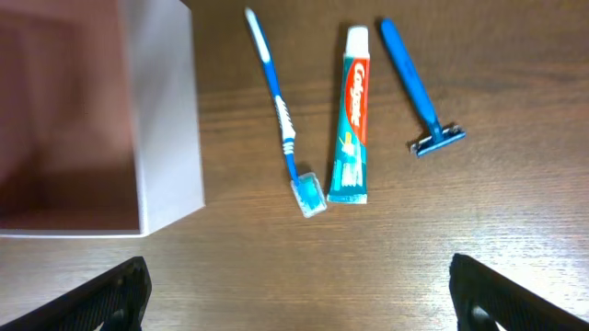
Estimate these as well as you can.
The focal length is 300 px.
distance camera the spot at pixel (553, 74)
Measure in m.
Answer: 0.235
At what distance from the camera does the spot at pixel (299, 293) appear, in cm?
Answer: 29.0
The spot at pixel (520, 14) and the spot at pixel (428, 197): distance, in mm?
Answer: 163
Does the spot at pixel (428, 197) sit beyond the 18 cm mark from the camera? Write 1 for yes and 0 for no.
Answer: 1
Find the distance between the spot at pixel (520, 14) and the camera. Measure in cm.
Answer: 23.5
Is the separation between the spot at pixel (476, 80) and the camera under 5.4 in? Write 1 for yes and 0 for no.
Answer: 0
